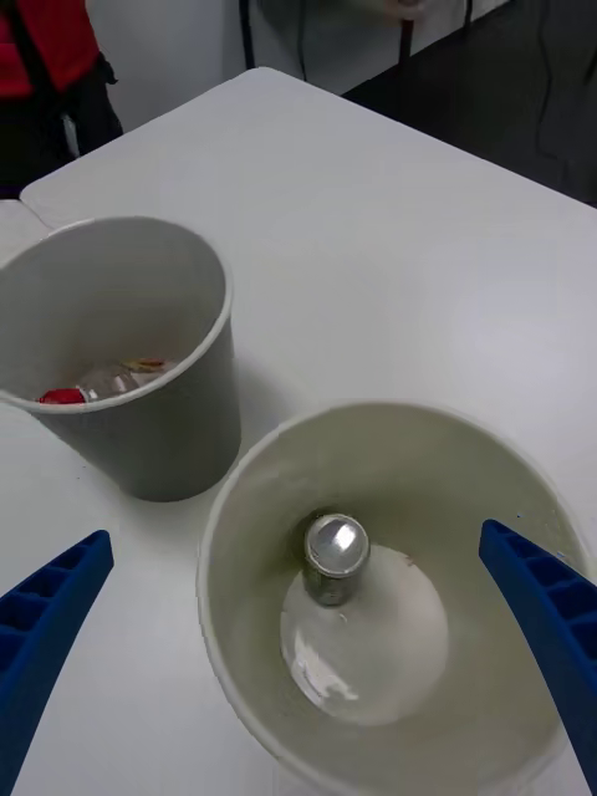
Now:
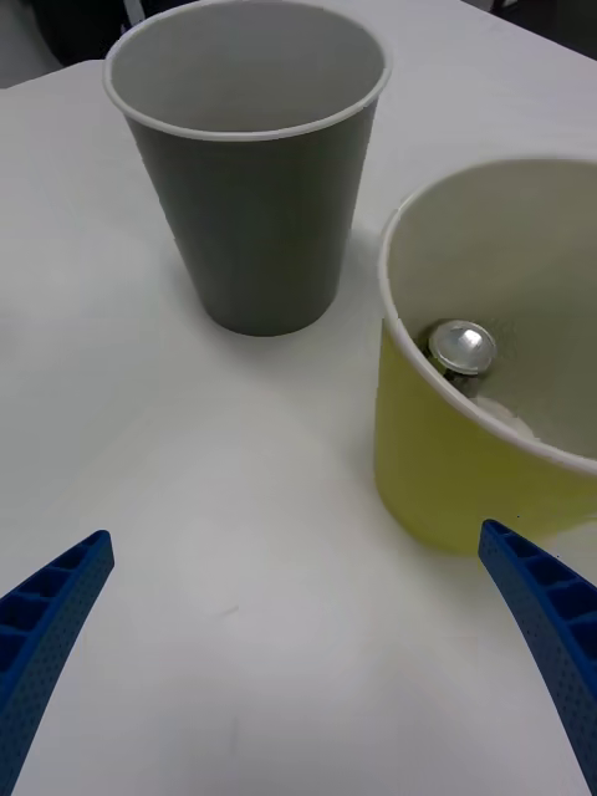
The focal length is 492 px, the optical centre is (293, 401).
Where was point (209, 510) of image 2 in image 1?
[124, 704]
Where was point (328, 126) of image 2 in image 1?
[174, 381]
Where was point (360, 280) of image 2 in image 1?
[266, 428]
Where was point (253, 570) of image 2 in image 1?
[166, 767]
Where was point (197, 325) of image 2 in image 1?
[111, 495]
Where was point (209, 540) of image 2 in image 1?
[124, 738]
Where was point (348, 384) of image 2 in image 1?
hidden
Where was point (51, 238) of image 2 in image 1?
out of view
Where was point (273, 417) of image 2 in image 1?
[184, 592]
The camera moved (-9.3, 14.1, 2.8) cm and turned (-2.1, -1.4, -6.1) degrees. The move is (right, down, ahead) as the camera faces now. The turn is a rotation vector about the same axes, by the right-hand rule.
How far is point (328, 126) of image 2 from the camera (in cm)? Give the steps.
Same point in image 1: (174, 381)
Lens distortion: small
With the camera's turn undone = (174, 381) rotated by (2.1, 1.4, 6.1) degrees = (190, 351)
Shift in y = 351 - 126 = 225 px
Pixels from centre = 351 - 401 = -50 px
Depth = (focal length * move down - pixels from centre * move ahead) / shift = (492 * 14.1 - (-50) * 2.8) / 225 = (6937.2 - (-140)) / 225 = 7077.2 / 225 = 31.5 cm
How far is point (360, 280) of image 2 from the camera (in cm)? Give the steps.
Same point in image 1: (266, 428)
Lens distortion: small
With the camera's turn undone = (266, 428) rotated by (2.1, 1.4, 6.1) degrees = (276, 408)
Shift in y = 408 - 280 = 128 px
Pixels from centre = 408 - 401 = 7 px
Depth = (focal length * move down - pixels from centre * move ahead) / shift = (492 * 14.1 - 7 * 2.8) / 128 = (6937.2 - 19.6) / 128 = 6917.6 / 128 = 54.0 cm
